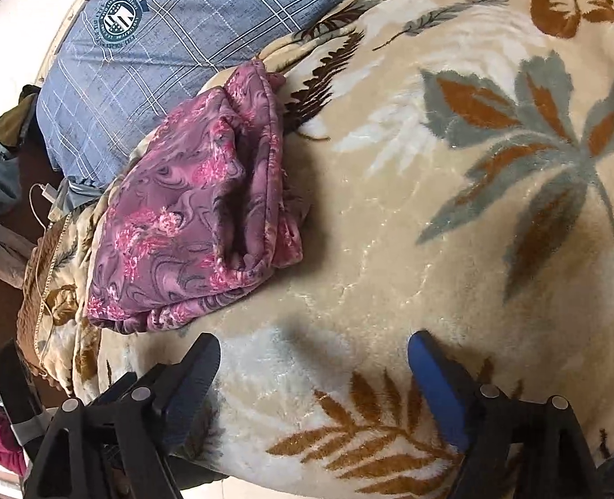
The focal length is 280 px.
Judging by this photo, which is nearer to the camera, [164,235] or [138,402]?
[138,402]

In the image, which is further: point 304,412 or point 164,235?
point 164,235

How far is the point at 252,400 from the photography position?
0.143 m

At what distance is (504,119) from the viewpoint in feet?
0.341

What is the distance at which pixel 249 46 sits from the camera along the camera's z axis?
344 mm

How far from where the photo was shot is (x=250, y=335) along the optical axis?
6.12 inches

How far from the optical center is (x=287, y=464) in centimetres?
12.3

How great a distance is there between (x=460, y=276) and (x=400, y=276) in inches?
1.08

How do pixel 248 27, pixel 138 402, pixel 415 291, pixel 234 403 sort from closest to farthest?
pixel 138 402, pixel 415 291, pixel 234 403, pixel 248 27

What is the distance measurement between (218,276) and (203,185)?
68 millimetres

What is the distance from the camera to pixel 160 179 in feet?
0.570

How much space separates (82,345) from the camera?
0.964 ft

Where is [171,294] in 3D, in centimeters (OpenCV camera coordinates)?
(-7.2, 2.3, 13.4)

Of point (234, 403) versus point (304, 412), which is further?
point (234, 403)

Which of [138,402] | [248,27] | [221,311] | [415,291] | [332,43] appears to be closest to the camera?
[138,402]

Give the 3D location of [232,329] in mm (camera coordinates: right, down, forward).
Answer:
(-47, 50, 164)

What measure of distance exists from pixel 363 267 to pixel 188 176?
0.421ft

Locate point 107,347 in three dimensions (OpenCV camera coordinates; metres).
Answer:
(-0.259, 0.124, 0.275)

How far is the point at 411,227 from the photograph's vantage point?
0.122m

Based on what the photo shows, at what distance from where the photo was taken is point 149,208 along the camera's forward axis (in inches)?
6.49

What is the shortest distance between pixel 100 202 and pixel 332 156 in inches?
20.36

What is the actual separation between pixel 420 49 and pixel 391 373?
21.2cm

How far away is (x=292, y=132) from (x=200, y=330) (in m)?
0.159
